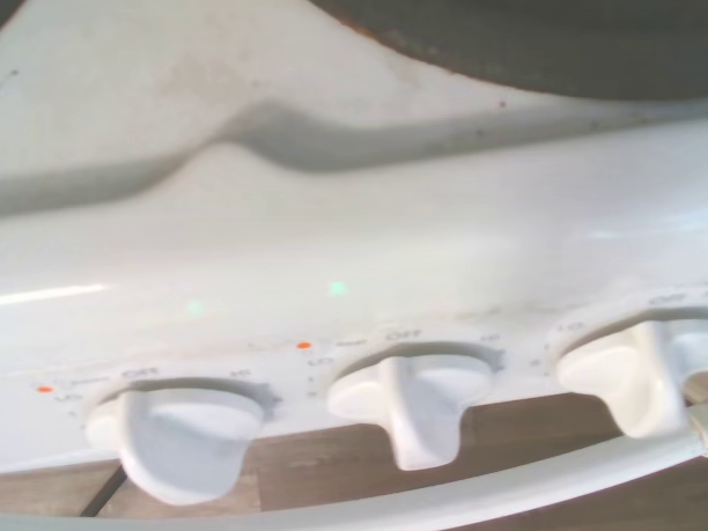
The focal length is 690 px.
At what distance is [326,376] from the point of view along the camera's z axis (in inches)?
7.95

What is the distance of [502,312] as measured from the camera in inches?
7.02

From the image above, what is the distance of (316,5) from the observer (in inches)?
6.33

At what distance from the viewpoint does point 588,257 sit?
0.160m

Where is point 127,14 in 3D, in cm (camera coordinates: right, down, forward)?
(-5.2, -5.8, 16.3)

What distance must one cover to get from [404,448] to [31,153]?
0.118m

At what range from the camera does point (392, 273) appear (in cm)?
15.7

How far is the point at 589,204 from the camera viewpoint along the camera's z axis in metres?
0.152

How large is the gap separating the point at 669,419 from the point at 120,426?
14.7 cm

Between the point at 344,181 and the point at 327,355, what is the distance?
57 mm

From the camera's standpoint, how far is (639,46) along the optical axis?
0.509 ft

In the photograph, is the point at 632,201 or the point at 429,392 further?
the point at 429,392

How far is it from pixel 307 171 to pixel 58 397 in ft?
0.317

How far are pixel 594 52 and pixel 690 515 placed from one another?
3.562ft

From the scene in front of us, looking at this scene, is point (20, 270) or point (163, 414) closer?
point (20, 270)

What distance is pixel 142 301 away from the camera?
0.509ft

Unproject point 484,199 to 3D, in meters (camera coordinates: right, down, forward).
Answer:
(0.028, -0.014, 0.151)

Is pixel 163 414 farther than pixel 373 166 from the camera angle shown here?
Yes

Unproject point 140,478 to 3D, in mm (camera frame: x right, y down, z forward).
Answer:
(-56, 56, 186)

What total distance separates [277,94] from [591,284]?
8.9 cm

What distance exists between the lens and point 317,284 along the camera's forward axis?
157 millimetres
